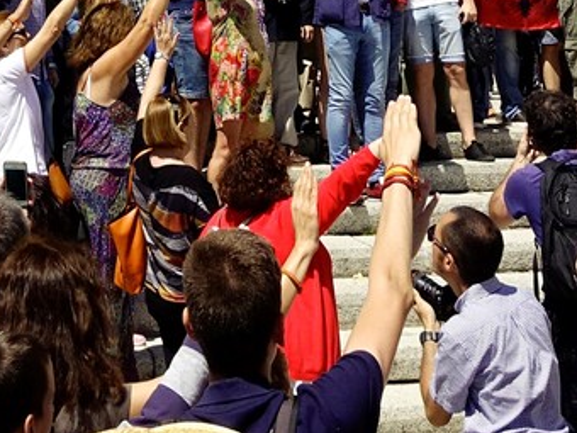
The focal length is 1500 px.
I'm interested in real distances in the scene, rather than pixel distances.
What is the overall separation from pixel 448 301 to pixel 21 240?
171cm

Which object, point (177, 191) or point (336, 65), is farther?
point (336, 65)

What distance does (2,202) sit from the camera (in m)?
4.69

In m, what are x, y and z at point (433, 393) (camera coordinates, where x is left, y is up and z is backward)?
(-0.49, -0.60, -5.21)

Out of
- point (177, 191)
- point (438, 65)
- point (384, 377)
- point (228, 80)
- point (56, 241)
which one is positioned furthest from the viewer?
point (438, 65)

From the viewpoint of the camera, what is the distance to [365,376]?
10.8ft

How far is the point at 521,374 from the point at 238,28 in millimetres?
4545

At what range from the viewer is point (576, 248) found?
6392 mm

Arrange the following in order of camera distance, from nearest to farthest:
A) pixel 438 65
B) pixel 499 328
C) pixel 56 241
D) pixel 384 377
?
pixel 384 377
pixel 56 241
pixel 499 328
pixel 438 65

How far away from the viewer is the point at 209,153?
9.79 meters

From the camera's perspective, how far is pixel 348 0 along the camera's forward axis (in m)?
10.1

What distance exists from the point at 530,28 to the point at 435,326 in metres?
6.39

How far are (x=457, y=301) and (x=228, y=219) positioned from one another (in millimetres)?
1132

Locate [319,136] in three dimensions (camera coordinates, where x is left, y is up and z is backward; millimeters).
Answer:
(-235, 606, -11455)

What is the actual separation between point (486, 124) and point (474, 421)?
7.05 m

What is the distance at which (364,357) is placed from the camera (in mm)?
3345

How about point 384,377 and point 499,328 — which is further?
point 499,328

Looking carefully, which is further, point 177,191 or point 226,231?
point 177,191

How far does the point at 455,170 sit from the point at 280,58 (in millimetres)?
1424

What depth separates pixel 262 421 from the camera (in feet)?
10.7

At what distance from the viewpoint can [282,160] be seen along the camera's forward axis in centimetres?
586

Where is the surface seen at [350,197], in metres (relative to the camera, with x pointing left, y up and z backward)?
(-0.22, 0.07, -5.35)

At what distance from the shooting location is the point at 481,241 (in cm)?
517
